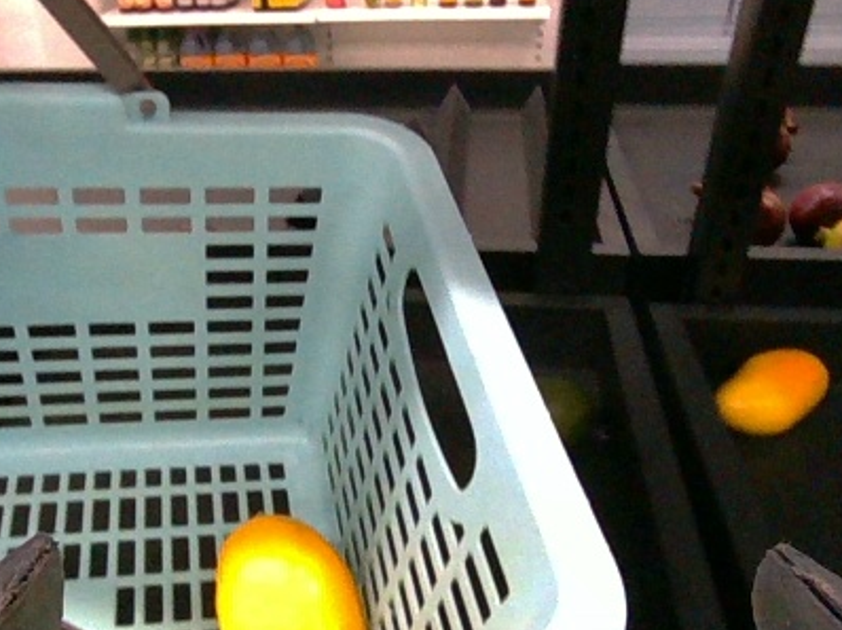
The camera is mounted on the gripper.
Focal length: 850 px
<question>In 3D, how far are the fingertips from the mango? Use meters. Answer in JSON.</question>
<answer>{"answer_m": 0.275}</answer>
